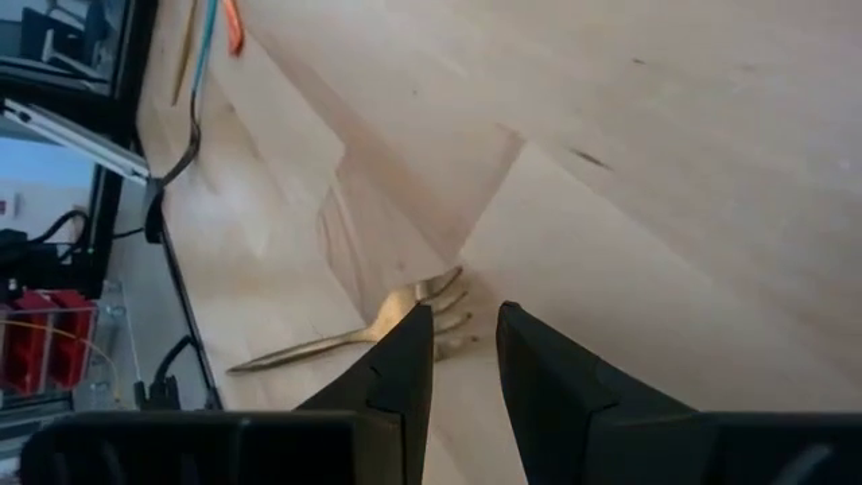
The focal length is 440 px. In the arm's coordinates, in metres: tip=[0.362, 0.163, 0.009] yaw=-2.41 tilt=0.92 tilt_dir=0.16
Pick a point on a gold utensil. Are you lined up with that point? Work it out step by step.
Gold utensil: pixel (438, 291)
Where the gripper would land if lowered vertically: (510, 315)
Error right in the image ≈ -0.024 m
Error up in the image ≈ 0.005 m
Image right, in the arm's axes = (cos(yaw), sin(yaw)) = (cos(-2.41), sin(-2.41)) = (-0.744, -0.668)
Image up, in the arm's axes = (-sin(yaw), cos(yaw)) = (0.668, -0.744)
Move = error right · image right + error up · image up = -0.024 · (-0.744, -0.668) + 0.005 · (0.668, -0.744) = (0.021, 0.012) m
Goal = tip + move = (0.362, 0.163) + (0.021, 0.012) = (0.383, 0.175) m
Distance to move = √(0.021² + 0.012²) = 0.024 m
Lined up (within 0.02 m)? 0.024 ≥ 0.02, so no
